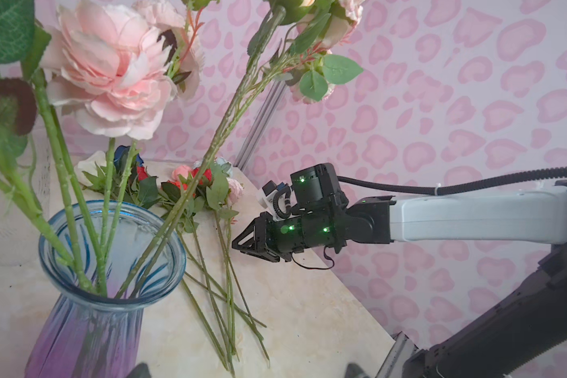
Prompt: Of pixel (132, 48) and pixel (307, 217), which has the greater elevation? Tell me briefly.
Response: It's pixel (132, 48).

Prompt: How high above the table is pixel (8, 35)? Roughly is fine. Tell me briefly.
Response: Its height is 13 inches.

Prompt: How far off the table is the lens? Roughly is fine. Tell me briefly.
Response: It's 15 inches up.

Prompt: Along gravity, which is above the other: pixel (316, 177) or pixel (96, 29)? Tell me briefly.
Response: It's pixel (96, 29).

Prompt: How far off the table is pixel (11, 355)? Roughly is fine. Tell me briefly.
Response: It's 0 inches up.

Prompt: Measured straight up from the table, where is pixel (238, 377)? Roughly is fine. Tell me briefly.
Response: Its height is 0 inches.

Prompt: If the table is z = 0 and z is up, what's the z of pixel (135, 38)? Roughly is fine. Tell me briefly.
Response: Its height is 13 inches.

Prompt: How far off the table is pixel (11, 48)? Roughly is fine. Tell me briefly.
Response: It's 13 inches up.

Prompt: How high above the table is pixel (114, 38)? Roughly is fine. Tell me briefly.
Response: Its height is 13 inches.

